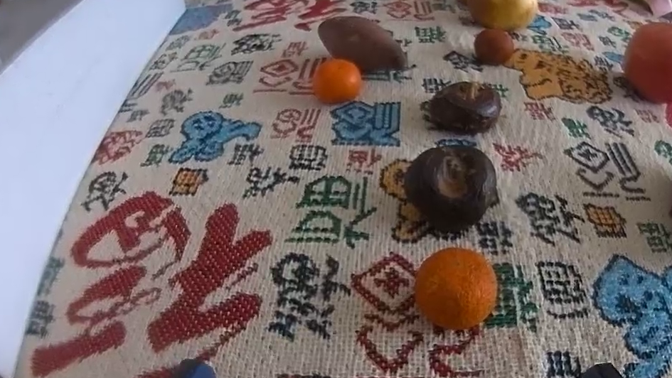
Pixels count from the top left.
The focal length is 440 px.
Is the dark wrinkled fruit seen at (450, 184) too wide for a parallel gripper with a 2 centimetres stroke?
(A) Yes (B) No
A
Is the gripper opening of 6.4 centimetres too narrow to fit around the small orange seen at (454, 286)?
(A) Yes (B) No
B
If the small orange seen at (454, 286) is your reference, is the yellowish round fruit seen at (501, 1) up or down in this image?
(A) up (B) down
A
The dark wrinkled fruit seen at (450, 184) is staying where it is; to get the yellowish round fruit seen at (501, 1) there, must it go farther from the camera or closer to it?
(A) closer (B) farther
A
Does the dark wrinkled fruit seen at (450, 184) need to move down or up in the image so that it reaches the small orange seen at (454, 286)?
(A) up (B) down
B
